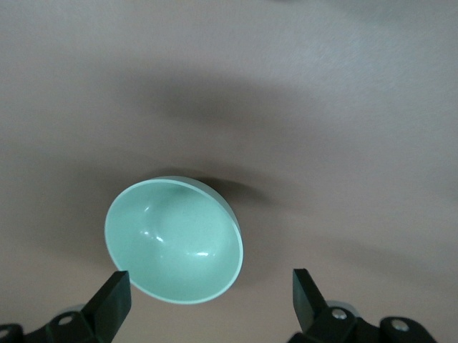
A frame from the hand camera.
The side-to-side move that centers the gripper on the green bowl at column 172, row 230 is 5.2 centimetres left.
Counting only the direction the gripper points, the green bowl is ahead of the jaw tips by 14.3 centimetres.
